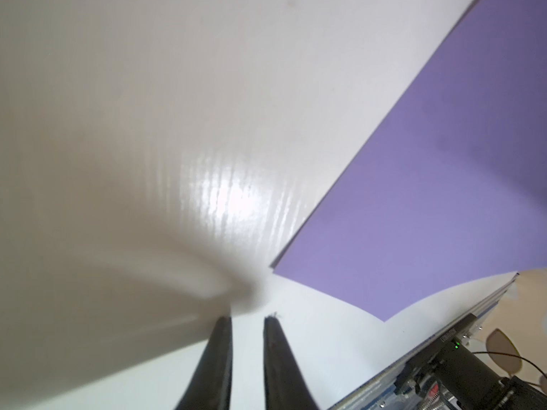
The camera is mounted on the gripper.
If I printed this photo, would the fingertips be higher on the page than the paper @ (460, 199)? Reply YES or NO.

NO

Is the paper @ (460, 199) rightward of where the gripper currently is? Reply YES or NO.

YES

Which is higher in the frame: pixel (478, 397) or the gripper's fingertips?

the gripper's fingertips

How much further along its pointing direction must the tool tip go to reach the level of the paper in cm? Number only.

5.7

